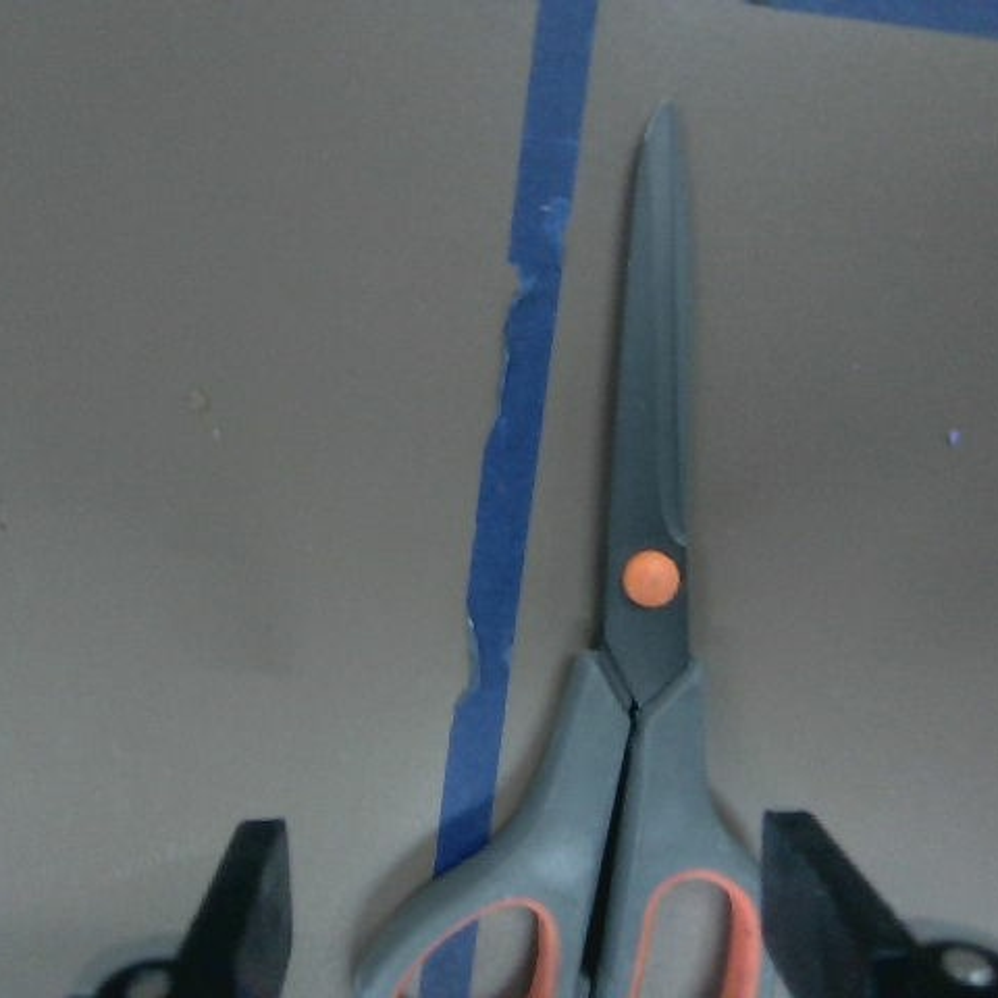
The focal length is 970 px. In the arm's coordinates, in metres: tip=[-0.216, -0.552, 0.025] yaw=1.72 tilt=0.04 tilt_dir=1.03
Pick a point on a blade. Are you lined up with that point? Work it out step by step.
Blade: pixel (645, 643)
Spot straight below the gripper: (508, 783)
Offset right in the image ≈ 0.026 m
Offset up in the image ≈ 0.029 m
Image right, in the arm's axes = (cos(yaw), sin(yaw)) = (cos(1.72), sin(1.72)) = (-0.149, 0.989)
Image up, in the arm's axes = (-sin(yaw), cos(yaw)) = (-0.989, -0.149)
Move = offset right * image right + offset up * image up = 0.026 * (-0.149, 0.989) + 0.029 * (-0.989, -0.149) = (-0.033, 0.021) m
New position = tip + move = (-0.216, -0.552) + (-0.033, 0.021) = (-0.249, -0.531) m
Distance to move = sqrt((-0.033)^2 + 0.021^2) = 0.039 m
Lined up (within 0.02 m)? 0.039 >= 0.02, so no
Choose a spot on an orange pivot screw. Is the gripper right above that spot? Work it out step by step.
Orange pivot screw: pixel (649, 576)
Spot straight below the gripper: (508, 783)
Offset right in the image ≈ 0.025 m
Offset up in the image ≈ 0.042 m
Image right, in the arm's axes = (cos(yaw), sin(yaw)) = (cos(1.72), sin(1.72)) = (-0.149, 0.989)
Image up, in the arm's axes = (-sin(yaw), cos(yaw)) = (-0.989, -0.149)
Move = offset right * image right + offset up * image up = 0.025 * (-0.149, 0.989) + 0.042 * (-0.989, -0.149) = (-0.045, 0.018) m
New position = tip + move = (-0.216, -0.552) + (-0.045, 0.018) = (-0.261, -0.534) m
Distance to move = sqrt((-0.045)^2 + 0.018^2) = 0.048 m
Lined up (within 0.02 m)? 0.048 >= 0.02, so no
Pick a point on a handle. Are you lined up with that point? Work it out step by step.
Handle: pixel (539, 868)
Spot straight below the gripper: (508, 783)
Offset right in the image ≈ 0.006 m
Offset up in the image ≈ -0.016 m
Image right, in the arm's axes = (cos(yaw), sin(yaw)) = (cos(1.72), sin(1.72)) = (-0.149, 0.989)
Image up, in the arm's axes = (-sin(yaw), cos(yaw)) = (-0.989, -0.149)
Move = offset right * image right + offset up * image up = 0.006 * (-0.149, 0.989) + (-0.016) * (-0.989, -0.149) = (0.015, 0.008) m
New position = tip + move = (-0.216, -0.552) + (0.015, 0.008) = (-0.201, -0.544) m
Distance to move = sqrt(0.015^2 + 0.008^2) = 0.017 m
Lined up (within 0.02 m)? 0.017 < 0.02, so yes
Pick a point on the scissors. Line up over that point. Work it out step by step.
Scissors: pixel (618, 820)
Spot straight below the gripper: (508, 783)
Offset right in the image ≈ 0.021 m
Offset up in the image ≈ -0.007 m
Image right, in the arm's axes = (cos(yaw), sin(yaw)) = (cos(1.72), sin(1.72)) = (-0.149, 0.989)
Image up, in the arm's axes = (-sin(yaw), cos(yaw)) = (-0.989, -0.149)
Move = offset right * image right + offset up * image up = 0.021 * (-0.149, 0.989) + (-0.007) * (-0.989, -0.149) = (0.004, 0.022) m
New position = tip + move = (-0.216, -0.552) + (0.004, 0.022) = (-0.212, -0.530) m
Distance to move = sqrt(0.004^2 + 0.022^2) = 0.022 m
Lined up already (within 0.02 m)? 0.022 >= 0.02, so no
